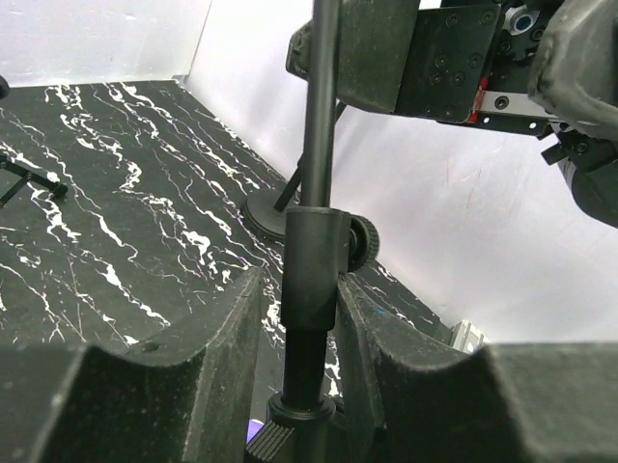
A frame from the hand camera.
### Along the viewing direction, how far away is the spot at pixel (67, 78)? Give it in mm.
599

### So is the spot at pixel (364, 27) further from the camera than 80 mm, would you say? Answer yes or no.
yes

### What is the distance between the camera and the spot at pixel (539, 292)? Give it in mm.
600

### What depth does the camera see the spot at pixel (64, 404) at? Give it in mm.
32

